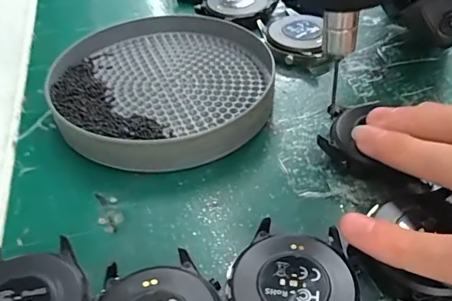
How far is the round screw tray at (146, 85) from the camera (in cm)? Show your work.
Opposite edges: (45, 90), (275, 90)
Real size: about 12.2 cm
Size in pixels = 275 - 45 = 230 px
Focal length: about 420 px
Distance from the camera = focal length * real size / size in pixels = 420 * 12.2 / 230 = 22.3 cm
